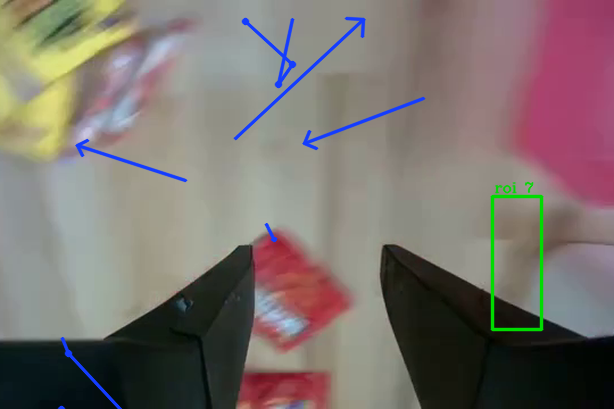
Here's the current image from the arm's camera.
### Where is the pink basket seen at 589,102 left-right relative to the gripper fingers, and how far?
17.4 centimeters right

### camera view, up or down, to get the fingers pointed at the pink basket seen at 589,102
up

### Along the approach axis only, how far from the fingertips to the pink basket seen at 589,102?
13.9 centimeters

